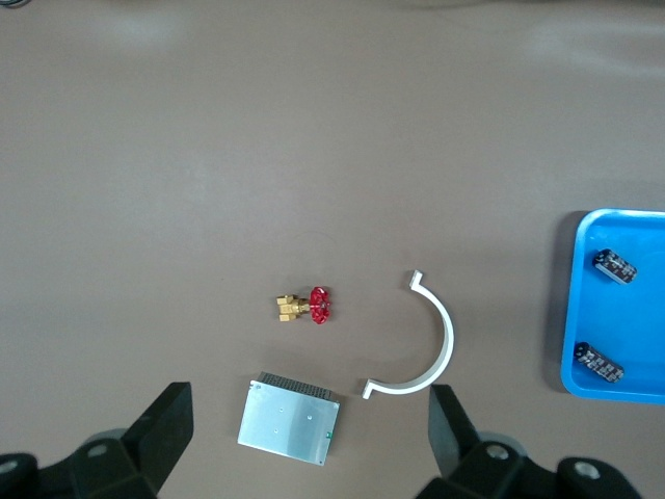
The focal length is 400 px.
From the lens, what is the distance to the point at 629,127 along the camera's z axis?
552mm

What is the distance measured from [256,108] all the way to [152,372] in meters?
0.428

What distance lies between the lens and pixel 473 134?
564 millimetres

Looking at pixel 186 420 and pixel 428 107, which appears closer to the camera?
pixel 186 420

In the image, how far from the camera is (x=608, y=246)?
22.16 inches

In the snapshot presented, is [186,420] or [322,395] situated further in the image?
[322,395]

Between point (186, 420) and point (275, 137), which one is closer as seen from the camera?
point (186, 420)

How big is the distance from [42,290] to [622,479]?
73.5 centimetres

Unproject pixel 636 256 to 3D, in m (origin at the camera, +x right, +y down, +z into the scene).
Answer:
(0.424, 0.003, 0.562)

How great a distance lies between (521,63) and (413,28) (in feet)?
0.517

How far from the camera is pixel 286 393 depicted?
0.568m

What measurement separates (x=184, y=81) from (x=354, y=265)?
0.363 metres

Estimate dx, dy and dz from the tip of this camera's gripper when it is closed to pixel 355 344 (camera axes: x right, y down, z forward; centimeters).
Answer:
(4.0, 7.2, 43.1)

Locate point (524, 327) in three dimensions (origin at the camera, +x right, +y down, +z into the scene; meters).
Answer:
(0.273, 0.107, 0.580)

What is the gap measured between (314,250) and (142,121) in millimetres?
315

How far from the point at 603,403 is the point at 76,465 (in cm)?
68.4

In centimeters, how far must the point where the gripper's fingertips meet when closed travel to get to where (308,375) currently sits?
45.6

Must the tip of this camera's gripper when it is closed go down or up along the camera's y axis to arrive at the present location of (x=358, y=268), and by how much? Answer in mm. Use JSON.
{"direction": "up", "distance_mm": 41}

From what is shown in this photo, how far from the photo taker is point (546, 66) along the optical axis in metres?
0.552

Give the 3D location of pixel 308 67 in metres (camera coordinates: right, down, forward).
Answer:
(-0.039, -0.265, 0.569)

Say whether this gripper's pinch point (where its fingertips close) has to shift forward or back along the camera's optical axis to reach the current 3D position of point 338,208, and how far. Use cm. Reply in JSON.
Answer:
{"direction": "forward", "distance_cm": 41.8}

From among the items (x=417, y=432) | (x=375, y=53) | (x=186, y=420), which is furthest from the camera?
(x=417, y=432)

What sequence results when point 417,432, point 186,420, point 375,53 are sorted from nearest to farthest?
point 186,420 < point 375,53 < point 417,432

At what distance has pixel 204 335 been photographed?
607 millimetres

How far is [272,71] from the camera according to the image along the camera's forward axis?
57.2cm

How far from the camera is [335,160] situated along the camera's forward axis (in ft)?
1.892

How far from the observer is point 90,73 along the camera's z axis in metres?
0.585
